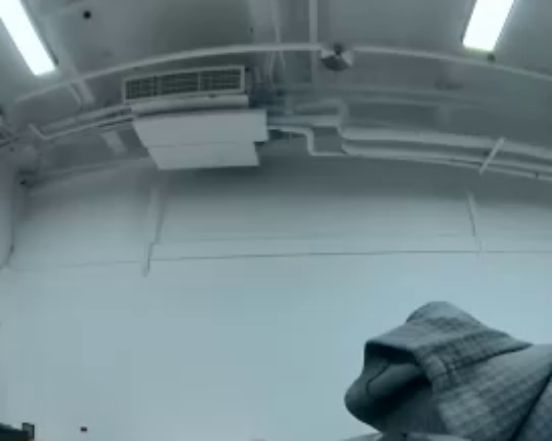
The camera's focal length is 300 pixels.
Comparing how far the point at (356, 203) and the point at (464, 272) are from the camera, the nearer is the point at (464, 272).
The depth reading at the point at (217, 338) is 2.14 metres.
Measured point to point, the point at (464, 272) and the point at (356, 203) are 1.05 metres apart.
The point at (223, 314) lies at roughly 2.22 metres from the camera.
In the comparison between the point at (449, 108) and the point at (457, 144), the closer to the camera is the point at (457, 144).
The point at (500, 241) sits 2.07 metres from the camera.
